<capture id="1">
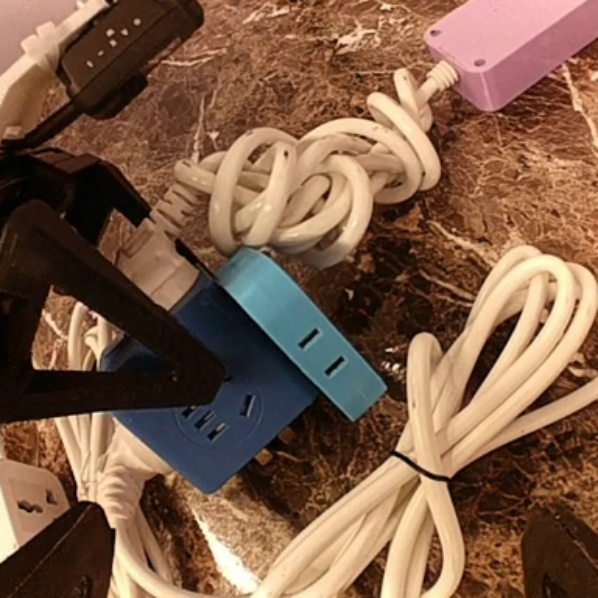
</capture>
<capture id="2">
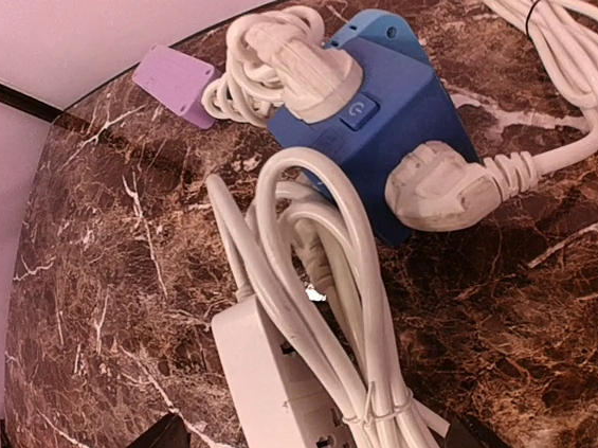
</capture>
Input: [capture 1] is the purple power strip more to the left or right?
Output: right
